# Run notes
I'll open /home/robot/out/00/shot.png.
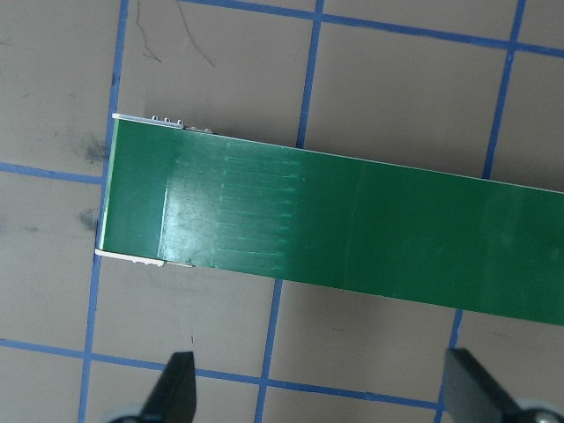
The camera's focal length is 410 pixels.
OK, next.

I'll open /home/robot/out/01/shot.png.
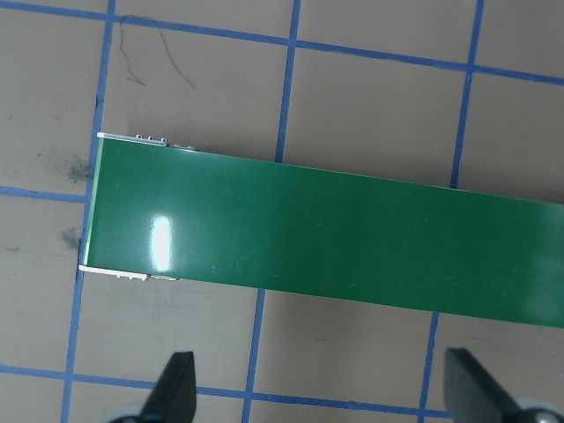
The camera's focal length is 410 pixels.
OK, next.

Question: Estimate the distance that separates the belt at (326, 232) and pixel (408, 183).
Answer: roughly 11.3 centimetres

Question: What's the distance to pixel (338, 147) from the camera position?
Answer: roughly 54.9 centimetres

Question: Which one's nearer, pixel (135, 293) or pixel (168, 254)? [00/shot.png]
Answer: pixel (168, 254)

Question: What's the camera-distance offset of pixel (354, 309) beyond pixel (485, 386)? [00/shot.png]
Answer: roughly 41.9 centimetres

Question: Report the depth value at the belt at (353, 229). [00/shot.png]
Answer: roughly 45.3 centimetres

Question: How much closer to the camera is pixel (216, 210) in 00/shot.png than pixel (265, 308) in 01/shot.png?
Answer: 9.3 centimetres

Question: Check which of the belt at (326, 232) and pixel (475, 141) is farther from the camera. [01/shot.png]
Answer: pixel (475, 141)

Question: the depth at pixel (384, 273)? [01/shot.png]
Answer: roughly 47.9 centimetres

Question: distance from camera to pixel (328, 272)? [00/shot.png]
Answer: roughly 45.7 centimetres

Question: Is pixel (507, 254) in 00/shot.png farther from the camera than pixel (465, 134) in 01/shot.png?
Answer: no

